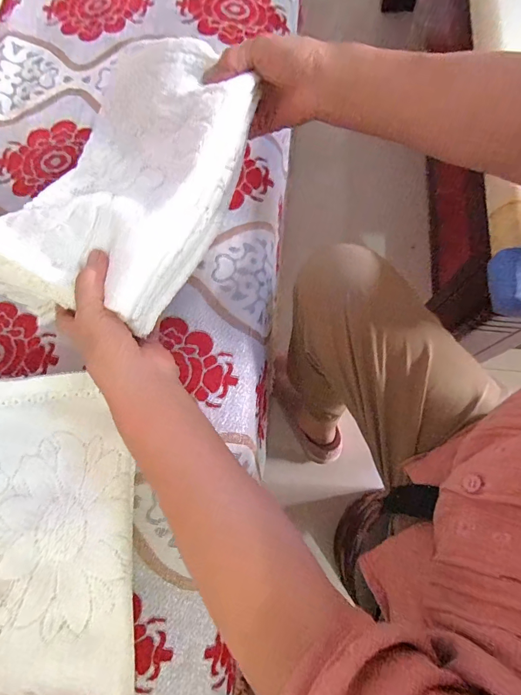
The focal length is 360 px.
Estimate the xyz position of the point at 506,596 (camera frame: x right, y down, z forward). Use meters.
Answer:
(0.136, 0.139, 0.198)

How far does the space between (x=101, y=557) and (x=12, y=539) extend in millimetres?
92

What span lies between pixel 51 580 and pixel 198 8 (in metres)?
0.80

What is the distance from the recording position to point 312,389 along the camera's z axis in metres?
0.64

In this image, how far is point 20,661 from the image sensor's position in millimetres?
283

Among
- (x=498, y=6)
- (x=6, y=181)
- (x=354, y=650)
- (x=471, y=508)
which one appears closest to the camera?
(x=354, y=650)

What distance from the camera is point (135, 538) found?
1.197 feet

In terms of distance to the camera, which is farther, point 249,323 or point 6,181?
point 6,181

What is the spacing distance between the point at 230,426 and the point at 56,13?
0.73 metres

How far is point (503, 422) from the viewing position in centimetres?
26.6

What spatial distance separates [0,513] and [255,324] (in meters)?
0.34

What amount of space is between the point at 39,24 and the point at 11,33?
4.6 centimetres

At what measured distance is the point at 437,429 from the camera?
42.4 cm

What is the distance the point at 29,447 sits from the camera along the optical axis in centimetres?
35.6

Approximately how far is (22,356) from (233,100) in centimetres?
37.3

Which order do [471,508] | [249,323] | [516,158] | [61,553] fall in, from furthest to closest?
[249,323], [516,158], [61,553], [471,508]

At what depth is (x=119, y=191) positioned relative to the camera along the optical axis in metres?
0.38

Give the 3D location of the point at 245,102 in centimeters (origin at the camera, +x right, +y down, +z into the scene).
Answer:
(-1.6, -24.7, 39.4)

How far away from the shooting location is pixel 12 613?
0.978 feet

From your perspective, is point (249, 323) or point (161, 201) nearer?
point (161, 201)

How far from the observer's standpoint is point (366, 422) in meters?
0.46

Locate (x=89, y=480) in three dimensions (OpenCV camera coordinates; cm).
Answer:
(-16.7, 13.0, 33.7)

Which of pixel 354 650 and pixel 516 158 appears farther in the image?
pixel 516 158
